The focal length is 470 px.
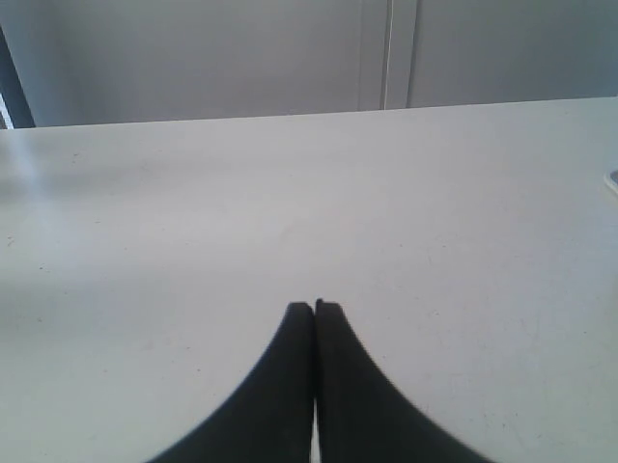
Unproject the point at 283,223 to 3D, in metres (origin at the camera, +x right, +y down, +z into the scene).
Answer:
(-0.024, 0.013, 0.471)

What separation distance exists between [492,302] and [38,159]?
0.565m

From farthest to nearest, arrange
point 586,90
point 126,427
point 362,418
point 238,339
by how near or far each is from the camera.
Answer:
1. point 586,90
2. point 238,339
3. point 126,427
4. point 362,418

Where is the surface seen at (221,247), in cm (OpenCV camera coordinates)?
(-7.9, 3.4, 43.5)

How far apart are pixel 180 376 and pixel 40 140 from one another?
52.0cm

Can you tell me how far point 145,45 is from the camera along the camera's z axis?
34.46 inches

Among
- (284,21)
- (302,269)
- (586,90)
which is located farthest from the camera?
(586,90)

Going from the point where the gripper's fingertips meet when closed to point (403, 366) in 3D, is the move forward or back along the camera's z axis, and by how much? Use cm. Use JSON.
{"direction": "forward", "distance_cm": 19.4}

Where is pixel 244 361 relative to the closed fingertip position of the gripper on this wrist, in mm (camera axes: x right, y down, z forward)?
(-43, 69, 199)

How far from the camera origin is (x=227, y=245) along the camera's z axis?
43.8 centimetres

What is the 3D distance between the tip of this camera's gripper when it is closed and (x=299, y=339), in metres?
0.026

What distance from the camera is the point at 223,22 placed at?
874 millimetres

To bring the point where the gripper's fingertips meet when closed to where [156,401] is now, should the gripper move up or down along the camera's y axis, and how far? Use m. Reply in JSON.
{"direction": "down", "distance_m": 0.085}

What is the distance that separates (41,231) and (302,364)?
45.5 cm

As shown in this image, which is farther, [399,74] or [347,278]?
[399,74]

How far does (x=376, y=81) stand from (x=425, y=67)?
10.6 cm

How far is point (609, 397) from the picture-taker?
0.951 ft

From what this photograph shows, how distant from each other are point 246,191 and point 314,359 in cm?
45.3

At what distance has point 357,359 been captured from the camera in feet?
0.288

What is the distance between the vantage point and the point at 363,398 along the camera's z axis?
0.075 meters

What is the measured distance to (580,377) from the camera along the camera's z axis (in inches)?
11.96

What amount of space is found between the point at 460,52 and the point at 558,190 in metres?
0.558

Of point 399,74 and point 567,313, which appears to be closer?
point 567,313

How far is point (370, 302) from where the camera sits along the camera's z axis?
36.9cm

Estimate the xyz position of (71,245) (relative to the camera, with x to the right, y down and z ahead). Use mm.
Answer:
(-217, 33, 442)

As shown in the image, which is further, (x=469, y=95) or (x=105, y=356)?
(x=469, y=95)

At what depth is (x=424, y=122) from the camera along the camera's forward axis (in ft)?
2.383
